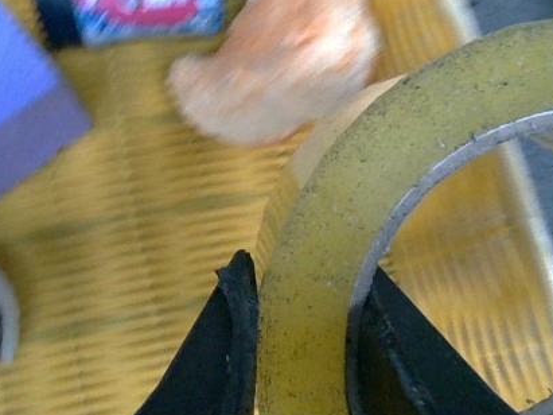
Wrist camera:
**Question:** If I'm looking through this camera, how far away is the point at (284, 46)? A rough figure will do.
**Answer:** 21 centimeters

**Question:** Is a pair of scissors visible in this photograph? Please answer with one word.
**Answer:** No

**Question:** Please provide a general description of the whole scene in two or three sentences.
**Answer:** A dark gripper is positioned at a thick, yellowish ring-shaped object in the foreground. Behind it, out of focus, is a yellowish wood-toned surface with a raised edge on the right. On it are a pinkish-orange irregular object, a cylinder with a pink or red label, and a purple-blue block-like object.

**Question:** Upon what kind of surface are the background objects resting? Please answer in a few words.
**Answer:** A yellowish, ridged, wood-toned surface

